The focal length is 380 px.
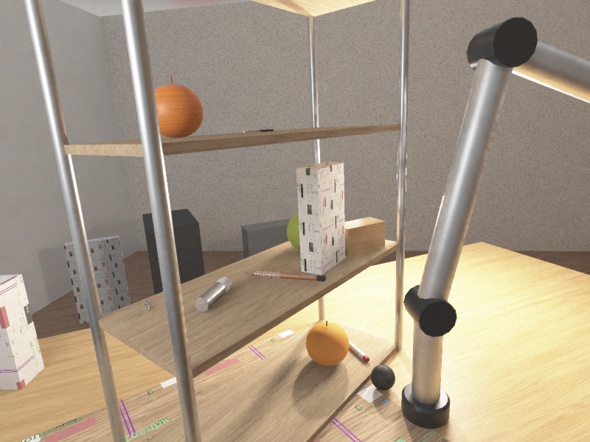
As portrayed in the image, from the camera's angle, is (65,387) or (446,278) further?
(65,387)

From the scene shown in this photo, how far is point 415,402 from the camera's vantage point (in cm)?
59.9

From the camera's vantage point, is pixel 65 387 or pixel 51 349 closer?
pixel 65 387

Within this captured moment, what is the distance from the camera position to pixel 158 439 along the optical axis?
0.584 m

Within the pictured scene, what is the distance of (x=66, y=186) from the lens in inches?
17.65

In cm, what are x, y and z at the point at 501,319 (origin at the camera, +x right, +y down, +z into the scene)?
(48.4, 23.0, 89.5)

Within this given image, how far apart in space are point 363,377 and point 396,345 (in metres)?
0.128

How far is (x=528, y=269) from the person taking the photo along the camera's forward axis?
1170mm

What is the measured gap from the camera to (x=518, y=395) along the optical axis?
2.135ft

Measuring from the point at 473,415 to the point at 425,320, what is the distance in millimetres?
207

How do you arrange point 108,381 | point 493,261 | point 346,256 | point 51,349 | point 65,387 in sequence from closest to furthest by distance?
point 108,381 < point 346,256 < point 65,387 < point 51,349 < point 493,261

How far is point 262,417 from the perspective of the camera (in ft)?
2.025

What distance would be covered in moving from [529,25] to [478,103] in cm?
10.1

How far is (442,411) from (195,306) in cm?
40.6

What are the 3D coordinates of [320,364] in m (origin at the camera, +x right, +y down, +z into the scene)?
(0.048, 0.272, 0.725)

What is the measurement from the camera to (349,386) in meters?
0.679

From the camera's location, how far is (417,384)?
1.955 ft
